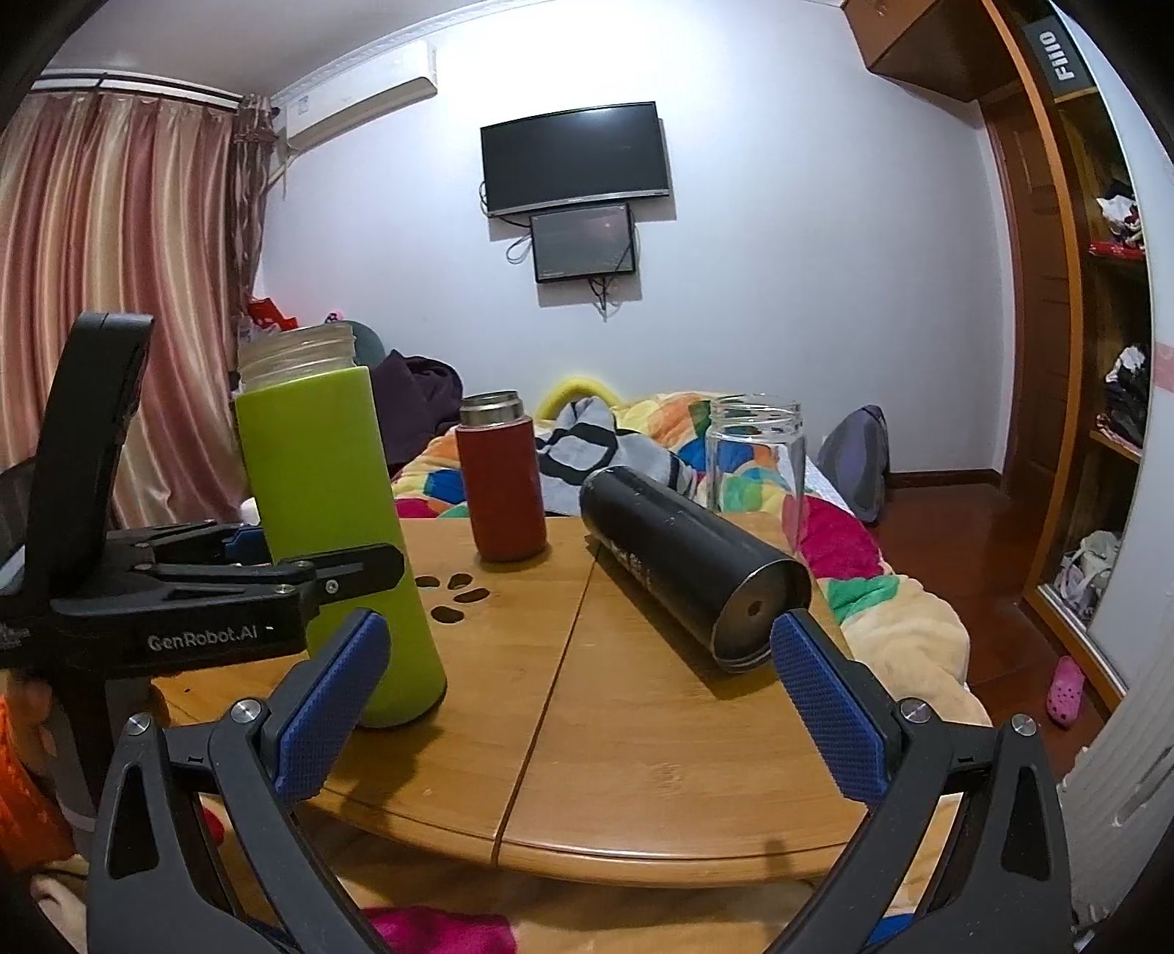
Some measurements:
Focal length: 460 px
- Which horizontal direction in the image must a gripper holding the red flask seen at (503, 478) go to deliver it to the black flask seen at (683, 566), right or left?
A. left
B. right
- B. right
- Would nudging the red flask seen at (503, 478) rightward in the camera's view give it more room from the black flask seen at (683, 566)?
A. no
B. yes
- A. no
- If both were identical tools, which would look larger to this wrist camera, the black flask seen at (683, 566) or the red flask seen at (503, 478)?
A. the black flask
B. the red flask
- A. the black flask
